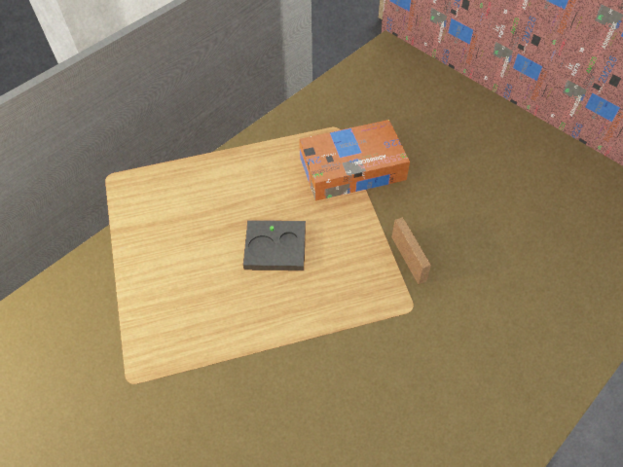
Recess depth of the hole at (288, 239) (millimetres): 6
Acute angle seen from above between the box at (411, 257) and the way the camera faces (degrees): 20
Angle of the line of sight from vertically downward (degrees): 34
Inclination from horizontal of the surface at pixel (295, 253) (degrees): 0
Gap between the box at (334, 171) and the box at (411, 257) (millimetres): 111
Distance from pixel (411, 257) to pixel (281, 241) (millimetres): 221
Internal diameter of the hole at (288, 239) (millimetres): 31
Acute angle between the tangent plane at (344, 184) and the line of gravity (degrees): 0
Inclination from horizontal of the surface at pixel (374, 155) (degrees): 0
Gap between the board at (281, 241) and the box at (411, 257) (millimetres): 151
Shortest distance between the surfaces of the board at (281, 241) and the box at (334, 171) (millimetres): 58
